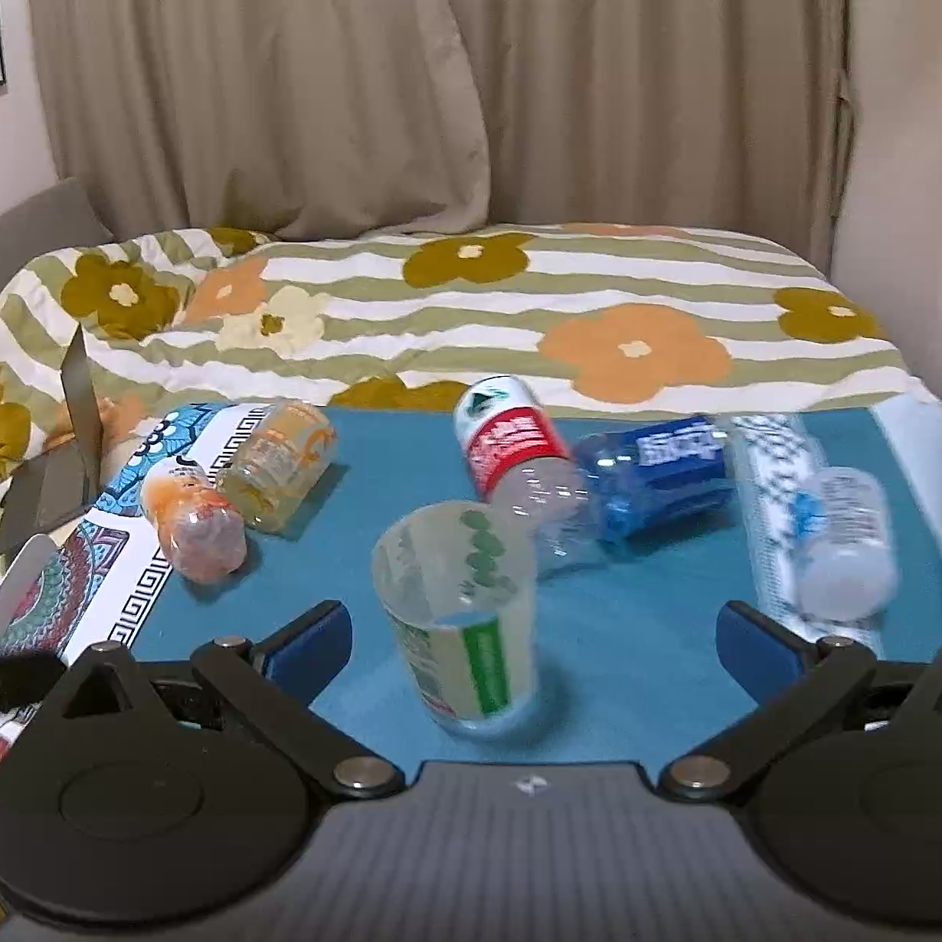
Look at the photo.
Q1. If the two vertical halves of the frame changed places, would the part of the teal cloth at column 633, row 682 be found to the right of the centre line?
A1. no

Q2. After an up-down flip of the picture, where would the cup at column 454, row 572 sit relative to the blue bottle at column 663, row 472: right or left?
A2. left

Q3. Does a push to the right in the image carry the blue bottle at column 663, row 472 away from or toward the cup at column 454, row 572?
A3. away from

